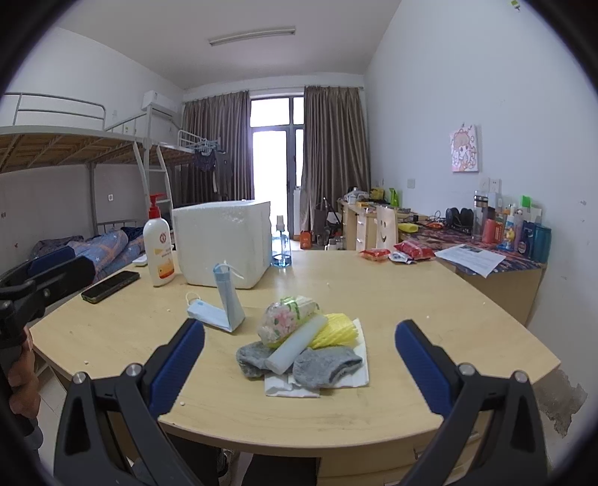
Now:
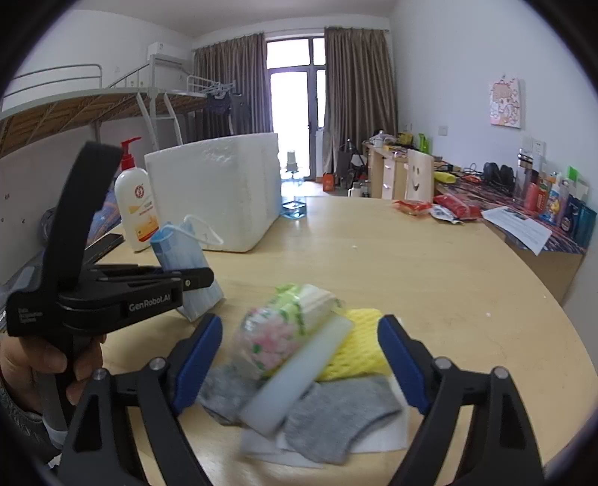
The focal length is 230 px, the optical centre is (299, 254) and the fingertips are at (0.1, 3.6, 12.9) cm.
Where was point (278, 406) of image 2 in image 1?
[288, 356]
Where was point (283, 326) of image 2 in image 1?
[289, 312]
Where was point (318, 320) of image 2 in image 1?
[307, 315]
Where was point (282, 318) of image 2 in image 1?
[288, 307]
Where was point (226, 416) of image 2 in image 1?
[257, 365]
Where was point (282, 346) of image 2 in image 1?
[289, 323]
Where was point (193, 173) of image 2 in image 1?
[213, 228]
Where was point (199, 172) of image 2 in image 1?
[219, 228]
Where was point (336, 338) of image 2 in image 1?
[318, 324]
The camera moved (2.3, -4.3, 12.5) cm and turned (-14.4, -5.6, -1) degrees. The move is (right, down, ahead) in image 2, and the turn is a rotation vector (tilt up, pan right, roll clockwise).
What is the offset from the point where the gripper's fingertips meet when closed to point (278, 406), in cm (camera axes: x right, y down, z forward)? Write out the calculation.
In image 1: (288, 356)
Lens distortion: too large to triangulate
Depth ≈ 11.4 cm
Right of the camera ≈ -1.2 cm
Down from the camera ≈ 9.0 cm
From the fingertips = (right, down, depth) - fingertips = (-1.2, 9.0, 11.4) - (0.1, 3.6, 12.9) = (-1.3, 5.4, -1.5) cm
Would the fingertips close on that exact spot? no
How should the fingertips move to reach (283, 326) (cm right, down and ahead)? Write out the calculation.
In image 1: (289, 312)
Lens distortion: small
Without the rotation = (289, 312) rotated by (14.4, 5.6, 1) degrees = (311, 253)
Parallax in y = 253 - 326 = -73 px
Pixels from centre = 253 - 254 = -1 px
Depth = (focal length * move down - pixels from centre * move ahead) / parallax = (230 * (-4.3) - (-1) * 12.5) / (-73) = (-989 - (-12.5)) / (-73) = -976.5 / (-73) = 13.4 cm
Right of the camera ≈ -1.0 cm
Down from the camera ≈ 4.4 cm
From the fingertips = (right, down, depth) - fingertips = (-1.0, 4.4, 13.4) - (0.1, 3.6, 12.9) = (-1.1, 0.8, 0.5) cm
Would the fingertips close on that exact spot? yes
